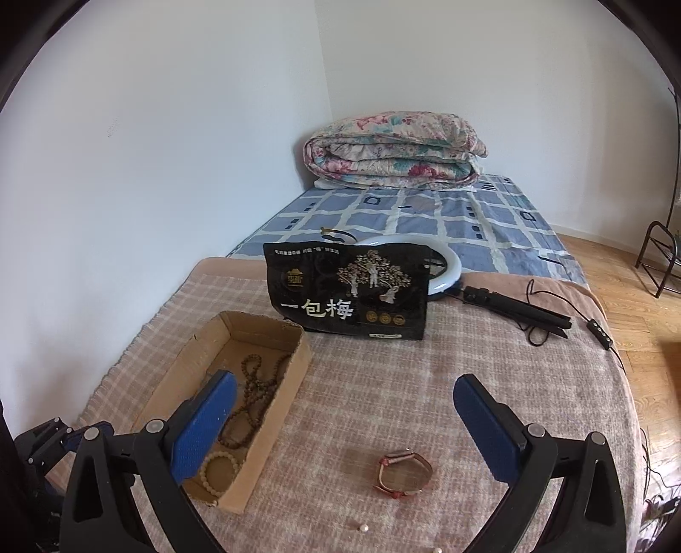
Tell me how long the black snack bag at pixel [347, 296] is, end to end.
I'd guess 9.1 inches.
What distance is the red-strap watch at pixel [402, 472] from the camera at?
The depth is 9.3 inches.
